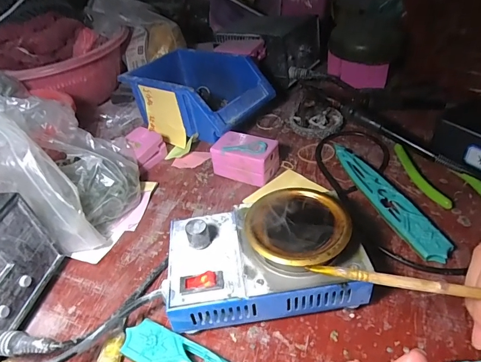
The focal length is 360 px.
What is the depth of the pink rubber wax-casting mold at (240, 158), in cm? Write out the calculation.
Endpoints: (211, 157), (279, 157)
True size ≈ 7.9 cm
Size in pixels = 279 − 211 = 68 px
Depth = focal length × true size ÷ size in pixels = 360 × 7.9 ÷ 68 = 41.8 cm
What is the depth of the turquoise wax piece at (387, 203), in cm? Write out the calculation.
Endpoints: (334, 146), (447, 260)
True size ≈ 16.3 cm
Size in pixels = √((447 − 334)² + (260 − 146)²) = 161 px
Depth = focal length × true size ÷ size in pixels = 360 × 16.3 ÷ 161 = 36.4 cm
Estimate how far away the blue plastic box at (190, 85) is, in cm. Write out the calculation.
Endpoints: (119, 80), (268, 80)
True size ≈ 20.8 cm
Size in pixels = 268 − 119 = 149 px
Depth = focal length × true size ÷ size in pixels = 360 × 20.8 ÷ 149 = 50.3 cm
